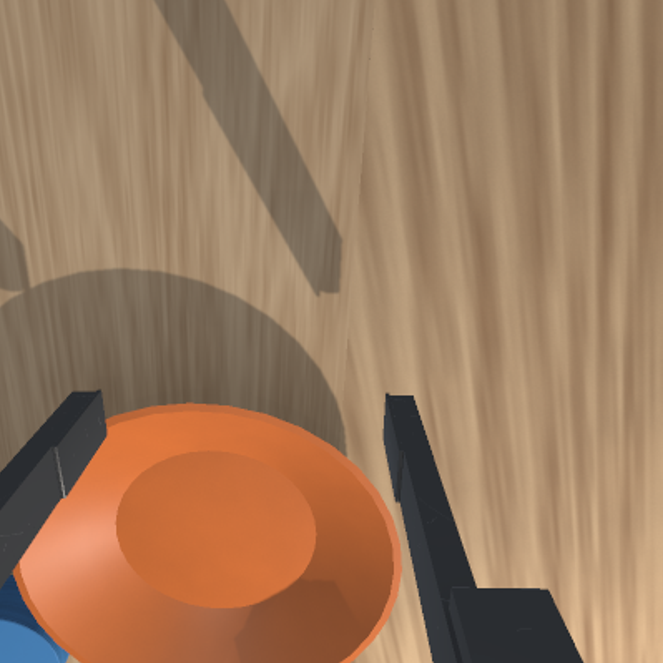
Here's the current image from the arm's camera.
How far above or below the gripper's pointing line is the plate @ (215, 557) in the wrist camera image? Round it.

A correction of 3 in down.

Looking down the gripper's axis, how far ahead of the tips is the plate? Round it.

I'd say 1 in.

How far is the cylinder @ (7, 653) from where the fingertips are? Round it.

It's 6 in.

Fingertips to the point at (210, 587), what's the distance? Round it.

Estimated at 4 in.

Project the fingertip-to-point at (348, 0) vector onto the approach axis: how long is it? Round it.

Something like 1 in.

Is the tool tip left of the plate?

no

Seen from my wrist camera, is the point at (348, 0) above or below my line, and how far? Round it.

That's 5 in up, gripper frame.

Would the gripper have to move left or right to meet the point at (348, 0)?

Easy: right.

